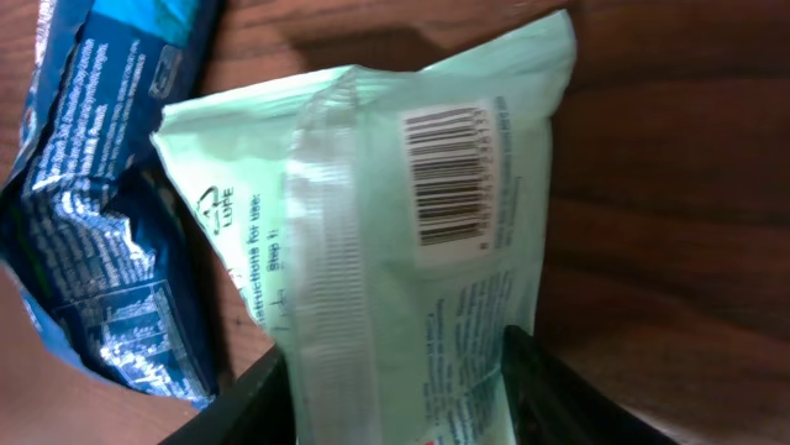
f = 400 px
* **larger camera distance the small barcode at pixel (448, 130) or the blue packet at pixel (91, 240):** The blue packet
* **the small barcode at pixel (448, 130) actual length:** 2.7 cm
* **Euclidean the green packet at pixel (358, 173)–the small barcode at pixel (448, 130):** 1.7 cm
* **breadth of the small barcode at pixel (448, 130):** 1.5 cm
